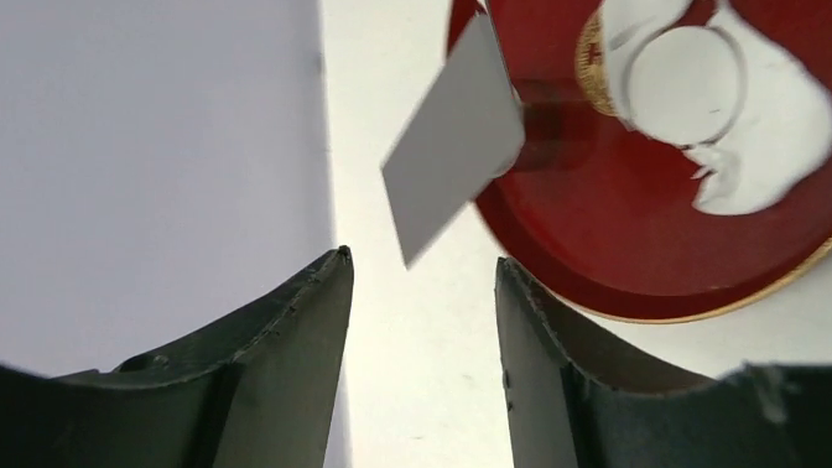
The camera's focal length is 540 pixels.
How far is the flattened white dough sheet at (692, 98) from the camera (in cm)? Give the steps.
Real size ≈ 7.4 cm
Endpoints: (647, 137), (765, 36)
Apparent size = √((765 − 647)² + (137 − 36)²) = 155 px
Depth = focal length × real size ÷ apparent size = 540 × 7.4 ÷ 155 = 25.8 cm
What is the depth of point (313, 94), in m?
0.731
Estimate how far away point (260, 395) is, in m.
0.078
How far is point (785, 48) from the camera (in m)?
0.237
